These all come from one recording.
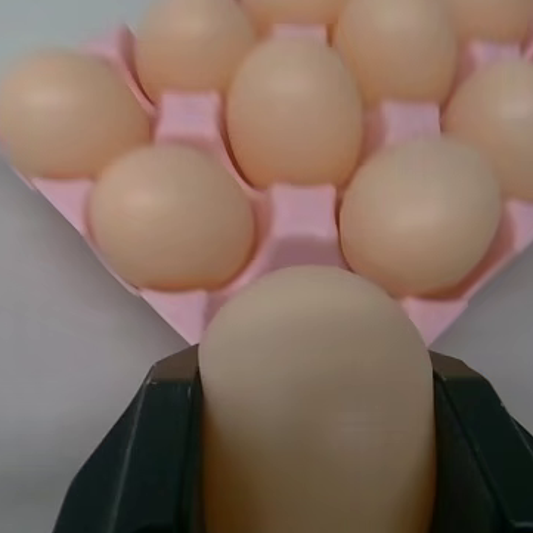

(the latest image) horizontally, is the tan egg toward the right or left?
left
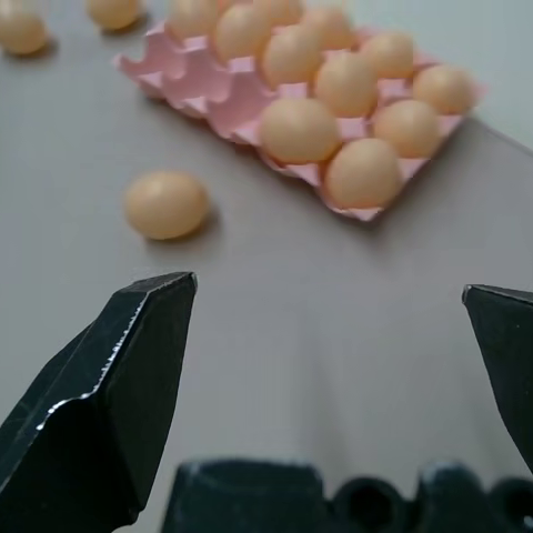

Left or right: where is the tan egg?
right
